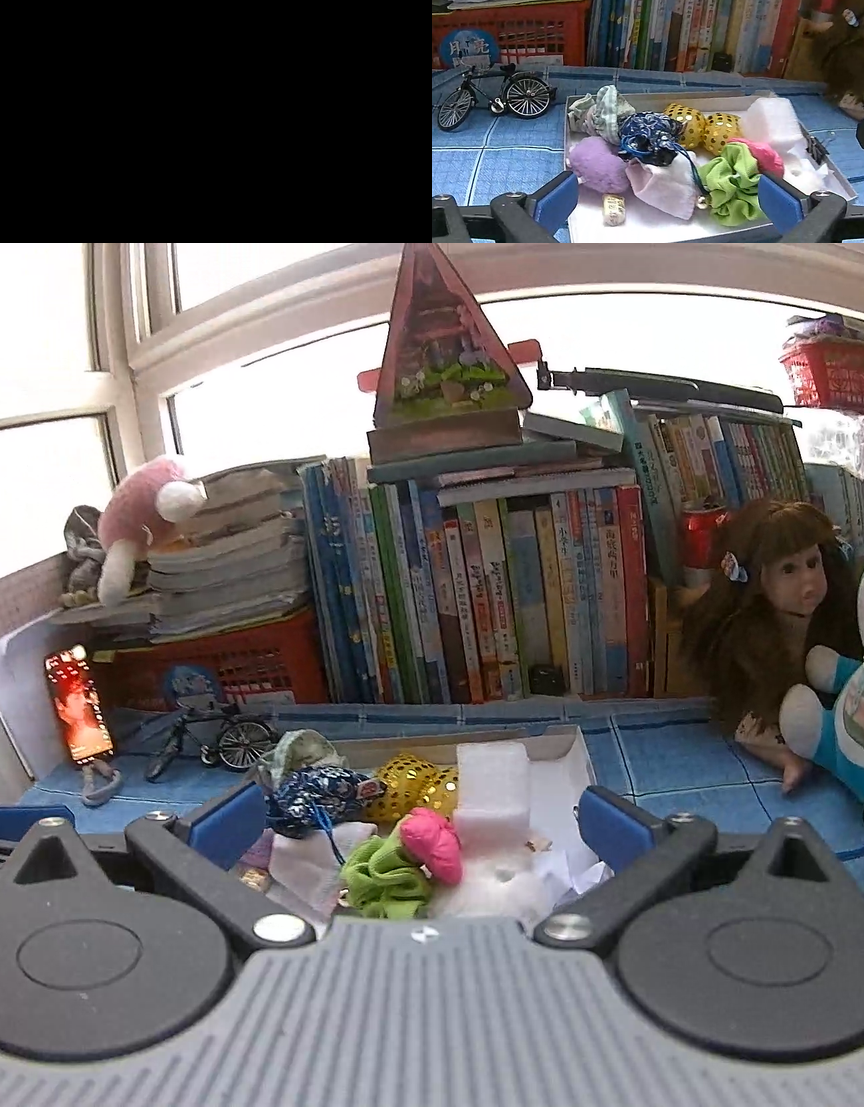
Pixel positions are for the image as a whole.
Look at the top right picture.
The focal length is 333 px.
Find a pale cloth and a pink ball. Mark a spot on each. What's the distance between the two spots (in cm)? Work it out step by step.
Pale cloth: at (662, 184), depth ~ 30.4 cm
Pink ball: at (764, 156), depth ~ 30.7 cm
Offset across the image ~ 10.1 cm
Depth offset = 30.7 - 30.4 = 0.3 cm
Total distance = sqrt(offset across the image**2 + depth offset**2) = sqrt(10.1**2 + 0.3**2) = 10.1 cm
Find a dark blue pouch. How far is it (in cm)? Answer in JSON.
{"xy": [648, 134], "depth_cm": 31.4}
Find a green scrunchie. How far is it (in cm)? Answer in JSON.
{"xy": [732, 182], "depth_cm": 30.4}
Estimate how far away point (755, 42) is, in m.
0.614
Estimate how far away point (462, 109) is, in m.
0.382
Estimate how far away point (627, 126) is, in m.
0.338
